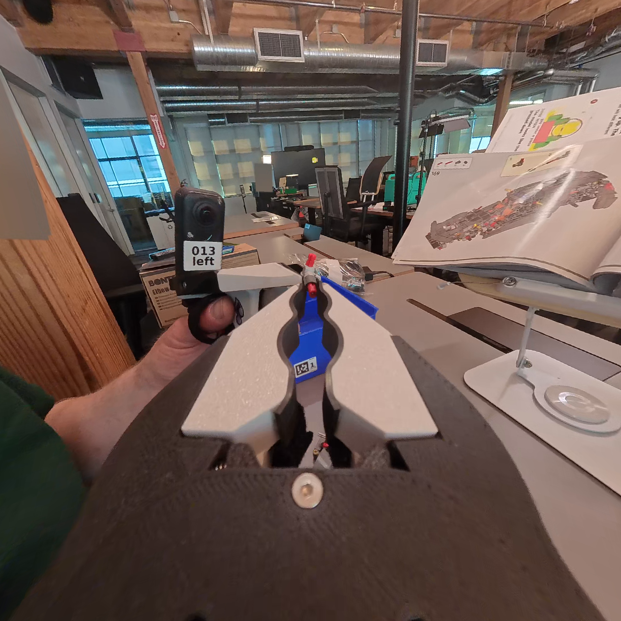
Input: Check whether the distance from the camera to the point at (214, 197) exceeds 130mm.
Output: Yes
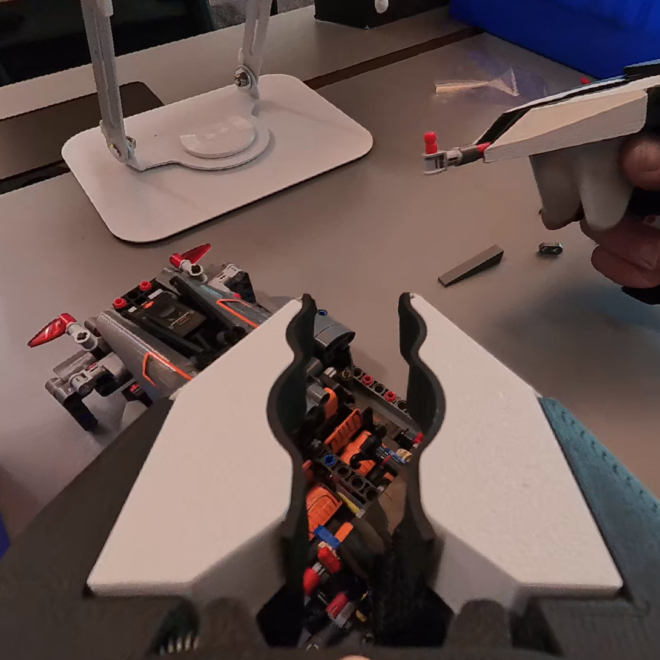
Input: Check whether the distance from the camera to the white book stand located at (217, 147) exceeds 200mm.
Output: Yes
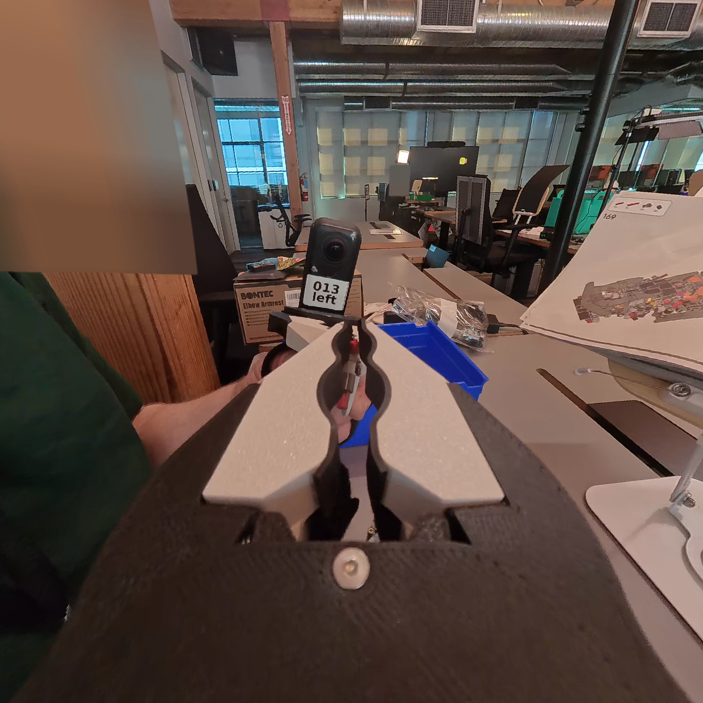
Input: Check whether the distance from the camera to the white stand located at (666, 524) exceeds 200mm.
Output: Yes
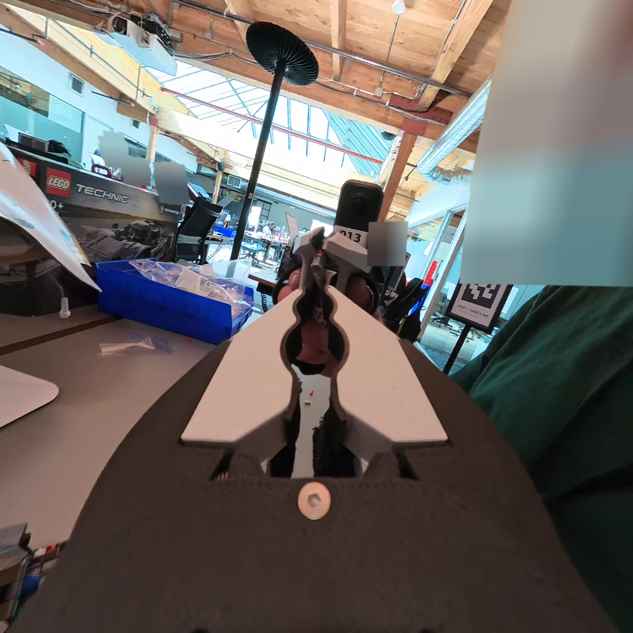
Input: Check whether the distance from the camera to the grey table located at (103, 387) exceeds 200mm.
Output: Yes
